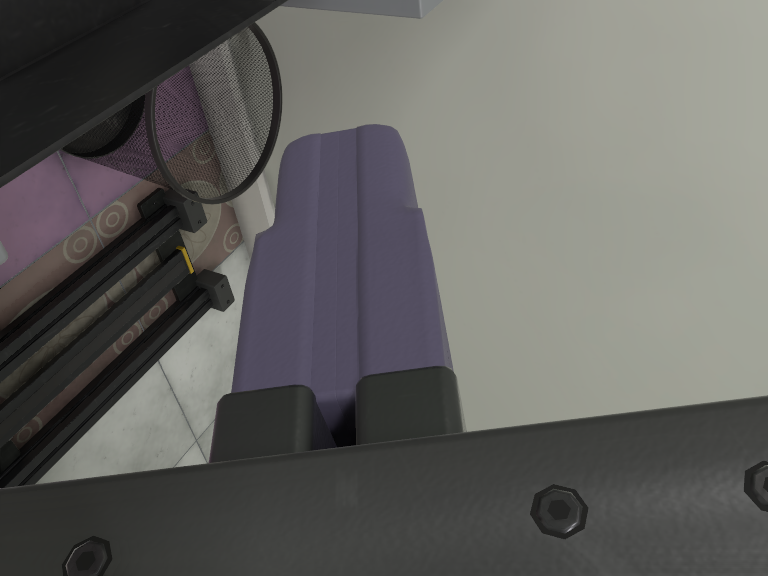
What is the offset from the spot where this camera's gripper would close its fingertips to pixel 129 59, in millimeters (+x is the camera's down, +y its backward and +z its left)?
(-111, -258, 135)

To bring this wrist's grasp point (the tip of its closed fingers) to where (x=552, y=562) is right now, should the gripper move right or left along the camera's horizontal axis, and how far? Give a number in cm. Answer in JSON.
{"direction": "right", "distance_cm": 1.8}

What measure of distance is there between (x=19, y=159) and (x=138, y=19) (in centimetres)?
16.2

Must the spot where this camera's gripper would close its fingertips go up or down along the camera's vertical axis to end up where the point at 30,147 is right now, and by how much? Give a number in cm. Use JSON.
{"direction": "up", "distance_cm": 5.0}

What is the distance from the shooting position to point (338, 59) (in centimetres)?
111.9

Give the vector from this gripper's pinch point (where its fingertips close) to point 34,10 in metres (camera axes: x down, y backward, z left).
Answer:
(-0.140, -0.264, 0.190)

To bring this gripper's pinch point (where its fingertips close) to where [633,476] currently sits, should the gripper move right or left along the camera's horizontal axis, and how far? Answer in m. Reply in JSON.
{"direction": "right", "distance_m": 0.026}

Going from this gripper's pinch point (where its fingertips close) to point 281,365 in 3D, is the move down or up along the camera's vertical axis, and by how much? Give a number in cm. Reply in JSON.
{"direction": "down", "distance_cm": 2.3}

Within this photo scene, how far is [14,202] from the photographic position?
1.04 metres

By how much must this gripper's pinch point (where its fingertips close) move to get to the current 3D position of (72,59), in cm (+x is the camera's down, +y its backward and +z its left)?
(-11.4, -26.8, 17.0)

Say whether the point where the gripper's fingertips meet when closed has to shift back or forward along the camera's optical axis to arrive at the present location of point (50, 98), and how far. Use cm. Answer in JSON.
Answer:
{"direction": "forward", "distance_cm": 23.1}

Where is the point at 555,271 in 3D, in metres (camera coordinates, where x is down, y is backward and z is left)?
(-0.027, -1.174, -0.283)

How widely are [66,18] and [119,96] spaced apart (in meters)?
0.10

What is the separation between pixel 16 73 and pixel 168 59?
88 millimetres

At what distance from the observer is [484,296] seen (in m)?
1.29

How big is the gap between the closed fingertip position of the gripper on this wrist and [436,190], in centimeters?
107.5

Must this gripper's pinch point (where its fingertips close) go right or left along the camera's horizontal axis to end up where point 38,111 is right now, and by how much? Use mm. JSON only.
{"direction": "left", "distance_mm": 167}

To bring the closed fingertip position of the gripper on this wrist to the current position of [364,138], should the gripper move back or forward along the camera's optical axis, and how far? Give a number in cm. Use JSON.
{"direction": "back", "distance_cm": 1.8}

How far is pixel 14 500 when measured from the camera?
0.235ft

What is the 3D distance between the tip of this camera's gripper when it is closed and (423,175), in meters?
1.07
